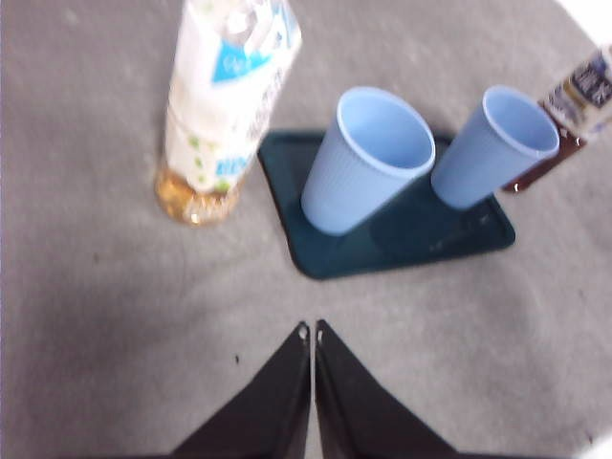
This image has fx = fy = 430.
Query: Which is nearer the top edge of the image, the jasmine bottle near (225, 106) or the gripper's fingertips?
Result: The jasmine bottle near (225, 106).
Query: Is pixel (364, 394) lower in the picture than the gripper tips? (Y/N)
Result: Y.
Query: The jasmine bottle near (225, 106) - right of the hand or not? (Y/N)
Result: N.
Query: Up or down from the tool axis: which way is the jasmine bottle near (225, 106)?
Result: Up.
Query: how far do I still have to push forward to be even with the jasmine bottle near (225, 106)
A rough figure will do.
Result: Around 6 inches.
